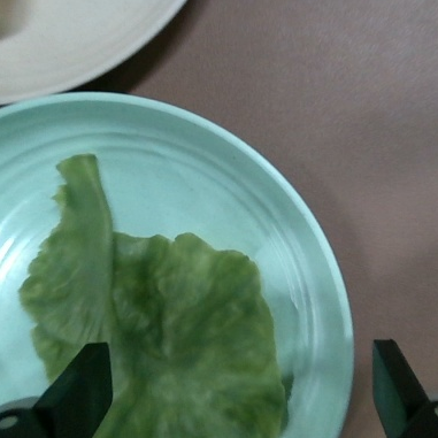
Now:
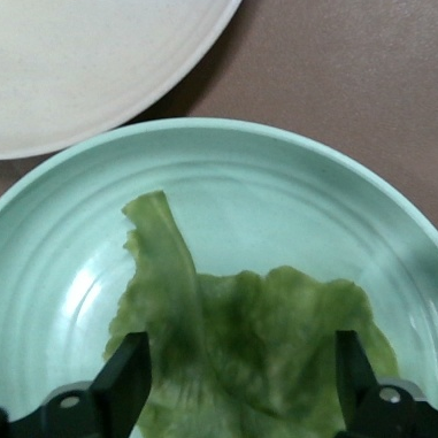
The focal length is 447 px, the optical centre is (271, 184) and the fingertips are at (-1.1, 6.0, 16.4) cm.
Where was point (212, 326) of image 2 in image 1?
[121, 279]
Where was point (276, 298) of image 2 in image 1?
[178, 260]
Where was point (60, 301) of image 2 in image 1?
out of view
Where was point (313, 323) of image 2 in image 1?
[206, 285]
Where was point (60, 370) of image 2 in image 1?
out of view
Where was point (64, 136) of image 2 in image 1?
[12, 92]
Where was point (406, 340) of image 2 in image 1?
[285, 311]
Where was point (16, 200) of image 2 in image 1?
out of view
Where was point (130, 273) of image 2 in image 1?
[55, 221]
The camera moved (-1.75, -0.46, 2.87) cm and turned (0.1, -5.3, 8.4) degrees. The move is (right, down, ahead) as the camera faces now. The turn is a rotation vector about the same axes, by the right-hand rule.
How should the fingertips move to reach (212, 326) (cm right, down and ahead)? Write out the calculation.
Match in image 1: (121, 279)
Lens distortion: small
Without the rotation = (121, 279) rotated by (-0.1, 5.3, -8.4) degrees = (181, 295)
Parallax in x = 181 − 212 = -31 px
Pixels from centre = 181 − 271 = -90 px
Depth = (focal length × move right − pixels from centre × move ahead) / parallax = (447 × (-1.75) − (-90) × 2.87) / (-31) = (-782.25 − (-258.3)) / (-31) = -523.95 / (-31) = 16.9 cm
Right of the camera = (x − centre x) × depth / focal length = (212 − 271) × 16.9 / 447 = -2.2 cm
Down from the camera = (y − centre y) × depth / focal length = (326 − 184) × 16.9 / 447 = 5.4 cm
From the fingertips = (right, down, depth) − fingertips = (-2.2, 5.4, 16.9) − (-1.1, 6.0, 16.4) = (-1.1, -0.6, 0.5) cm
Between the fingers? maybe
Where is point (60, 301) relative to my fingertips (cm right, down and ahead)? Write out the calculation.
Match in image 1: out of view, so can't triangulate
Depth ≈ 17.3 cm
Right of the camera ≈ -8.3 cm
Down from the camera ≈ 4.6 cm
From the fingertips = (right, down, depth) − fingertips = (-8.3, 4.6, 17.3) − (-1.1, 6.0, 16.4) = (-7.2, -1.4, 0.9) cm
Between the fingers? no
